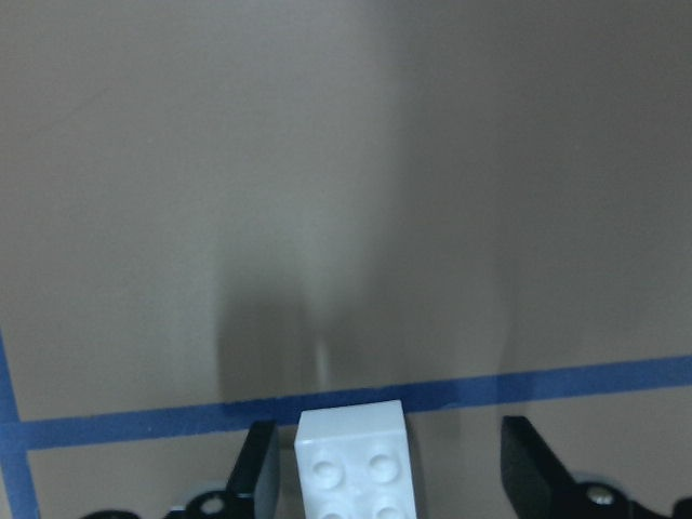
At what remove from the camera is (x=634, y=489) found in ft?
0.54

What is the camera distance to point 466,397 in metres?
0.16

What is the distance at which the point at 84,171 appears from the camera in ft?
0.50

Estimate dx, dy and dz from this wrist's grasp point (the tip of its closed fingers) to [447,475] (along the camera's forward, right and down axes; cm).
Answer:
(0.5, 2.0, 1.3)

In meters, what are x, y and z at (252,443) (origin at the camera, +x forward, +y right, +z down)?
(0.135, -0.026, 0.049)

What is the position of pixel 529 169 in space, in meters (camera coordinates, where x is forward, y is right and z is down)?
(0.151, 0.054, -0.028)

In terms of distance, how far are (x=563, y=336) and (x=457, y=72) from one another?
0.287ft

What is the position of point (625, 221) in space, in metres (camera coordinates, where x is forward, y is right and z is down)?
(0.152, 0.084, -0.012)

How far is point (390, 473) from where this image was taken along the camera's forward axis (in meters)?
0.14

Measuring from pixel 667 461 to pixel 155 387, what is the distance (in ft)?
0.56

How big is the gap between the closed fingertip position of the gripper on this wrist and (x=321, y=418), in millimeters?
24

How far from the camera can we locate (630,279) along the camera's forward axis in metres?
0.15

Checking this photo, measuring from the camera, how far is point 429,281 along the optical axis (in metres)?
0.16

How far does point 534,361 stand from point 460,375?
0.02 m

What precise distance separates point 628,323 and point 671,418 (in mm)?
36

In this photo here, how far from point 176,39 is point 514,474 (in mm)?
158

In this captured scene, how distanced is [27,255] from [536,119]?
0.16m

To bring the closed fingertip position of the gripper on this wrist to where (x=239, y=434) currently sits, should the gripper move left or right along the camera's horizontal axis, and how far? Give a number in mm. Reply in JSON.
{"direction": "left", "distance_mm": 48}

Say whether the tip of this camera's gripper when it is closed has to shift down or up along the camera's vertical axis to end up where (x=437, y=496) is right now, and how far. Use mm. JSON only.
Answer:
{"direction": "down", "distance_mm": 21}

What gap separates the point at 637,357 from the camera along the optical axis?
15.8cm

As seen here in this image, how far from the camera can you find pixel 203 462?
0.17m

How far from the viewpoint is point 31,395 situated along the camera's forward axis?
16.4 cm
